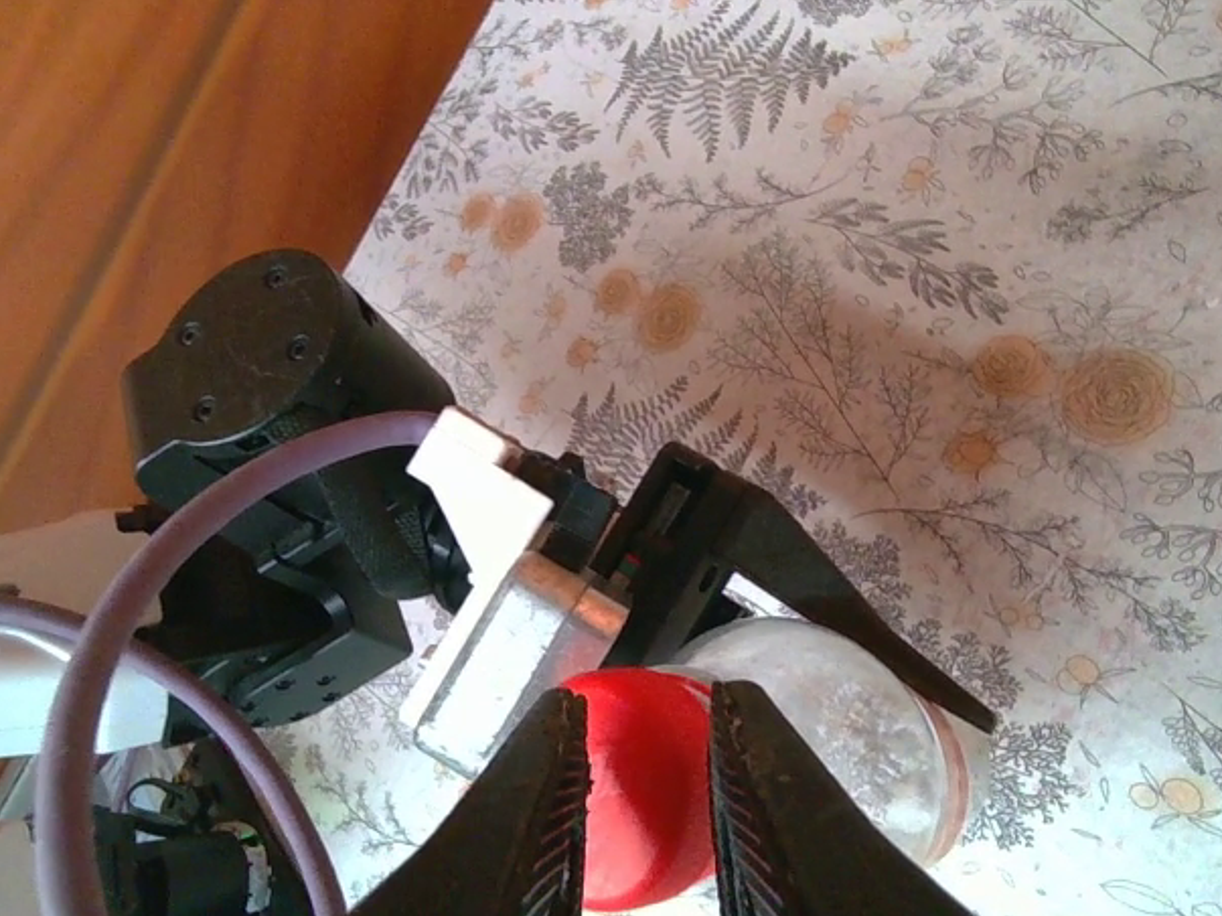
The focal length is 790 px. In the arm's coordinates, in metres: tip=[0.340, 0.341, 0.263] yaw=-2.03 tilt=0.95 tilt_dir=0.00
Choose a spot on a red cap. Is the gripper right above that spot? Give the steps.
Red cap: pixel (649, 718)
Spot straight below the gripper: (676, 722)
Error right in the image ~ -0.004 m
Error up in the image ~ 0.000 m
Image right, in the arm's axes = (cos(yaw), sin(yaw)) = (cos(-2.03), sin(-2.03)) = (-0.443, -0.896)
Image up, in the arm's axes = (-sin(yaw), cos(yaw)) = (0.896, -0.443)
Move = error right * image right + error up * image up = -0.004 * (-0.443, -0.896) + 0.000 * (0.896, -0.443) = (0.002, 0.004) m
Goal = tip + move = (0.340, 0.341) + (0.002, 0.004) = (0.342, 0.345) m
Distance to move = sqrt(0.002**2 + 0.004**2) = 0.004 m
Lined up (within 0.02 m)? 0.004 < 0.02, so yes
